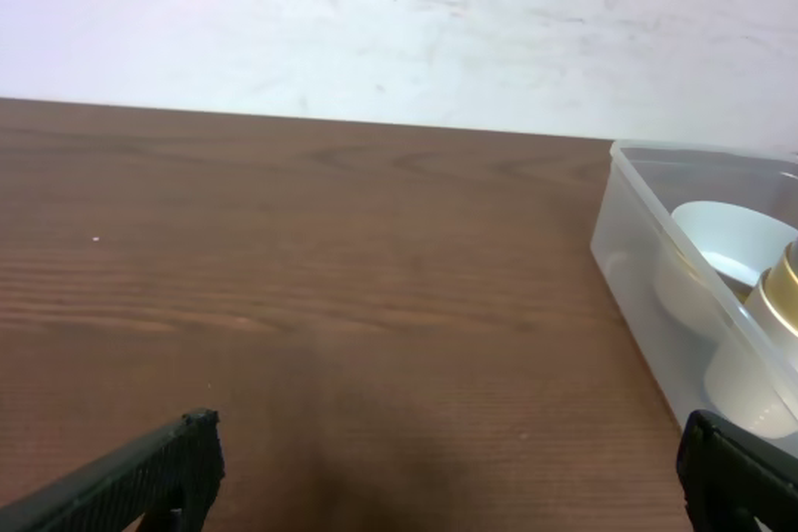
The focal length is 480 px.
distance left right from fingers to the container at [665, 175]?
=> right: 0.182 metres
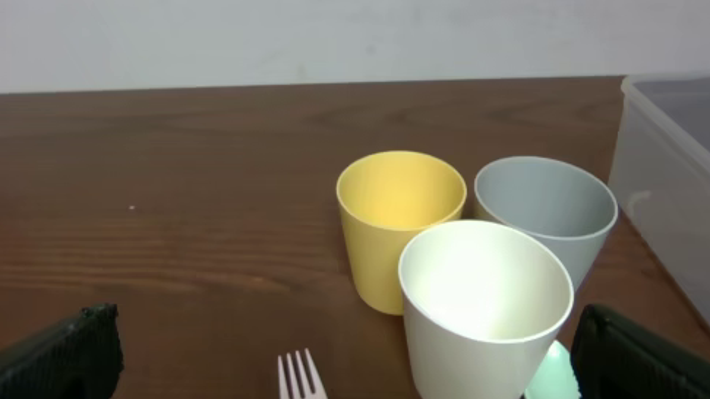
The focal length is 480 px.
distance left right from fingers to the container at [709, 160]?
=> right: 0.205 metres
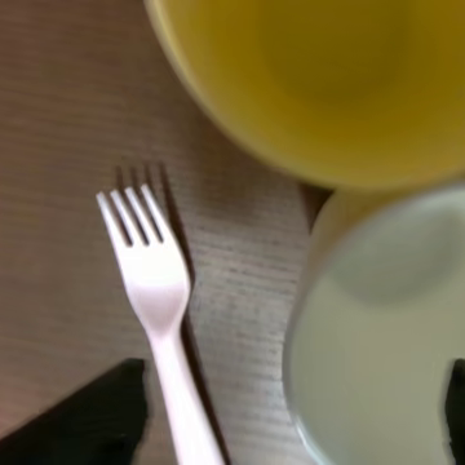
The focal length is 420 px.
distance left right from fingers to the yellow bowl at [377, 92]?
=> right: 0.031 metres
